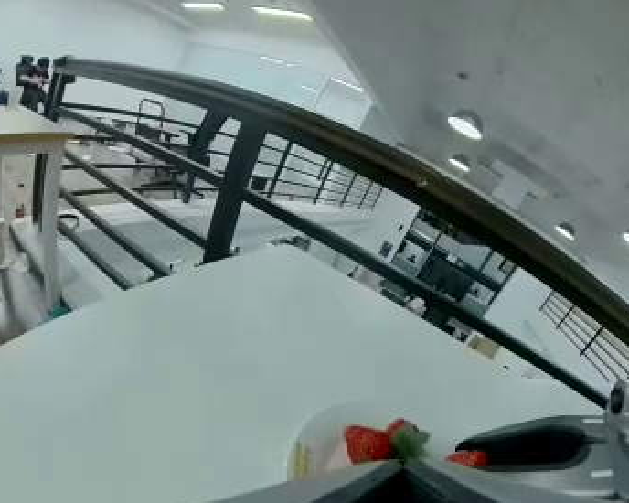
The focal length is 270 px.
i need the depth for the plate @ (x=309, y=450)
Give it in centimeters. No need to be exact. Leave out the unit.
16
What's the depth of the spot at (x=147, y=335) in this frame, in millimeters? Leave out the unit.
229
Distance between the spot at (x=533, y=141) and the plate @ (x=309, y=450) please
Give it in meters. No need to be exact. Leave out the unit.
6.02
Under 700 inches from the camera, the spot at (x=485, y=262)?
Yes.
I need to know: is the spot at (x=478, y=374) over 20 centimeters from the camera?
Yes.
